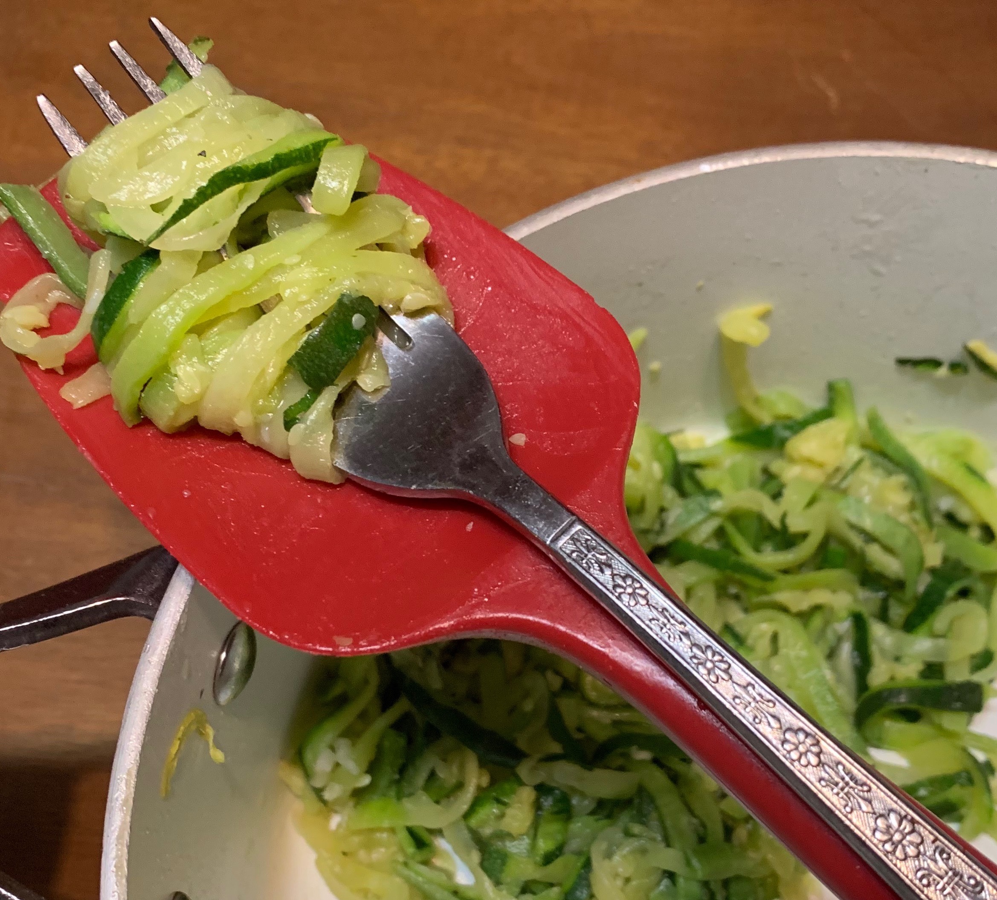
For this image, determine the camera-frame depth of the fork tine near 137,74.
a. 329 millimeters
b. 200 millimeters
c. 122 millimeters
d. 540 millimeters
b
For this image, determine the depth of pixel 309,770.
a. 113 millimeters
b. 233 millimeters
b
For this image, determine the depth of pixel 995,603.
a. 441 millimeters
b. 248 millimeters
b
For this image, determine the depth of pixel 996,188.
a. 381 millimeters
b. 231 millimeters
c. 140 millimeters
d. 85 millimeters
b
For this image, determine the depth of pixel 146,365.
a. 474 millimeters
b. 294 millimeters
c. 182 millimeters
c
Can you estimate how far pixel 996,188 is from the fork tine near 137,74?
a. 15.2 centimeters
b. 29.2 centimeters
a
